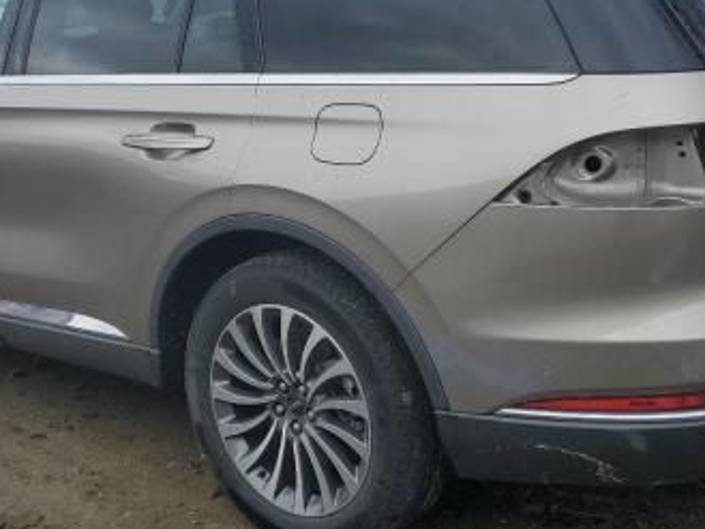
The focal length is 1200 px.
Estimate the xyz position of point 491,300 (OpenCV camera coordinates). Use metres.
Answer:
(0.33, 0.08, 2.84)

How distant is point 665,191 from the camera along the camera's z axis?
268 cm

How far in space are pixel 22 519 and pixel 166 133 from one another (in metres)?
1.30

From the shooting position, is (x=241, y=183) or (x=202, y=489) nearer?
(x=241, y=183)

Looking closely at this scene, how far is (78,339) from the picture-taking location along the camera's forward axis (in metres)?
3.87

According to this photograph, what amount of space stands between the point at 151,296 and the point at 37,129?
28.7 inches

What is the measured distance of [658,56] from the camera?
2.72 metres

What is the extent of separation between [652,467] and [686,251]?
51cm

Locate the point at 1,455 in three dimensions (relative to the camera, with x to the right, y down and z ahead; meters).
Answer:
(-1.25, 0.68, 4.22)

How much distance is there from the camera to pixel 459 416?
2961 millimetres

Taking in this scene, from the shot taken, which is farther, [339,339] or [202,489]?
[202,489]

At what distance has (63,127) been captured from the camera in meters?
3.77

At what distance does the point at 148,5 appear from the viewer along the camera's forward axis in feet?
12.1

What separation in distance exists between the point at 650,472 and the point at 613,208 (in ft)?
2.05

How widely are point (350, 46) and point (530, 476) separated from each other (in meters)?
1.19

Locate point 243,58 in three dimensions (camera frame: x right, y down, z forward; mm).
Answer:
(-311, -585, 3381)

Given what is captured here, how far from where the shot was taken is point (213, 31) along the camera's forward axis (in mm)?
3481

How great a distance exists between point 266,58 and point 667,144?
1.17 meters

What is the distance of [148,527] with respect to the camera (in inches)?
143

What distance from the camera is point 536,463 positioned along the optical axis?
115 inches

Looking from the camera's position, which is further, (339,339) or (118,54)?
(118,54)
